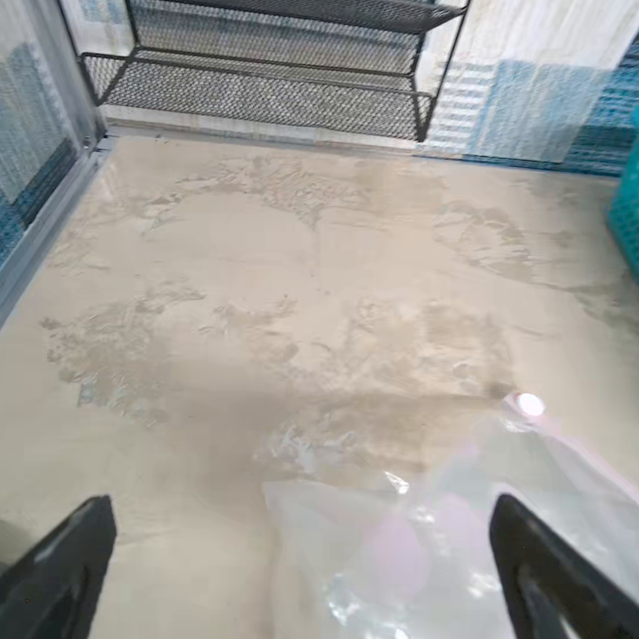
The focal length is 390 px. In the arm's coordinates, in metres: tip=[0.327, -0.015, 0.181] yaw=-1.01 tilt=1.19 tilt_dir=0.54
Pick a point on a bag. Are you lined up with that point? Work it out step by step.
Bag: pixel (457, 543)
Spot straight below the gripper: (286, 592)
Offset right in the picture ~ 0.106 m
Offset up in the picture ~ 0.023 m
Picture right, in the arm's axes = (cos(yaw), sin(yaw)) = (cos(-1.01), sin(-1.01)) = (0.532, -0.847)
Picture up, in the arm's axes = (-sin(yaw), cos(yaw)) = (0.847, 0.532)
Move = offset right * picture right + offset up * picture up = 0.106 * (0.532, -0.847) + 0.023 * (0.847, 0.532) = (0.076, -0.078) m
Target = tip + move = (0.327, -0.015) + (0.076, -0.078) = (0.403, -0.093) m
Distance to move = sqrt(0.076**2 + (-0.078)**2) = 0.109 m
Lined up (within 0.02 m)? 0.109 >= 0.02, so no
